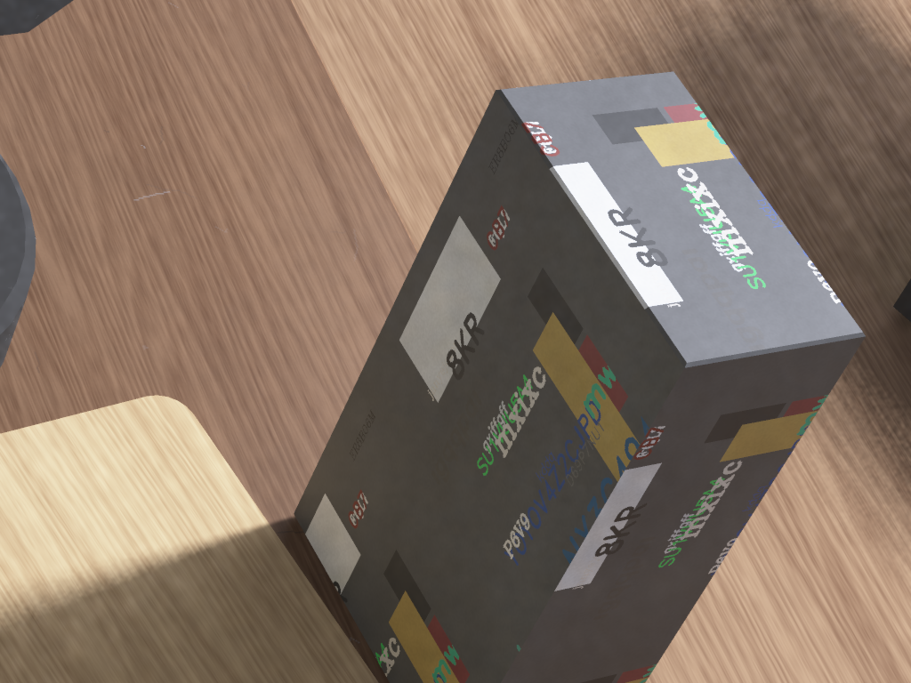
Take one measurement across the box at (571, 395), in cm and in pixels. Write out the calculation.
Actual size: about 11.2 cm
Endpoints: (390, 309), (768, 489)
Apparent size = sqrt((768 - 390)^2 + (489 - 309)^2) = 419 px
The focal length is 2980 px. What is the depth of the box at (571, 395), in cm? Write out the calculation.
Distance = focal length * actual size / apparent size = 2980 * 11.2 / 419 = 79.7 cm
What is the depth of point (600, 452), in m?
0.729
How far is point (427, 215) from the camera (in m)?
2.315
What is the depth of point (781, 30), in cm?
265.7
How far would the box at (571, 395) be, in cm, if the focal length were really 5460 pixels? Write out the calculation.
Distance = focal length * actual size / apparent size = 5460 * 11.2 / 419 = 145.9 cm
